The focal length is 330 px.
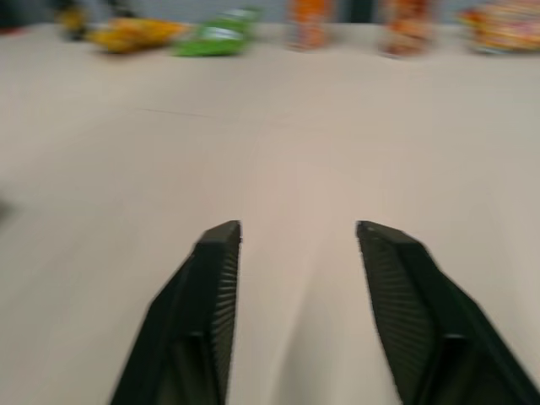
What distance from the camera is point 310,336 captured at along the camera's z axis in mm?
143

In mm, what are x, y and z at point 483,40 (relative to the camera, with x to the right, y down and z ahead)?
(275, -209, 417)

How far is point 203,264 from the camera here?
7.1 cm

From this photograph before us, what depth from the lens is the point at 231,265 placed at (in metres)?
0.079

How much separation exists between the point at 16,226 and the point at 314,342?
21.7 centimetres

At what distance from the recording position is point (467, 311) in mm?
64

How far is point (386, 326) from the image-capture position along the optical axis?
0.079 meters

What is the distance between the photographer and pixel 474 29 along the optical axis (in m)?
0.429

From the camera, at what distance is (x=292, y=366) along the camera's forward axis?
135 mm

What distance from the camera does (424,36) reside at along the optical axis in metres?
0.444

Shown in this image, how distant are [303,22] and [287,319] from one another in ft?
1.474

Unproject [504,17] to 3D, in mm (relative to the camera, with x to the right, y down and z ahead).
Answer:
(305, -242, 422)

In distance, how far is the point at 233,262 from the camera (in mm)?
83

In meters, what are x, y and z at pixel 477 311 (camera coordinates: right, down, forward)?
(0.042, 0.022, 0.065)

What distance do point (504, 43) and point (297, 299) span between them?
0.463 metres
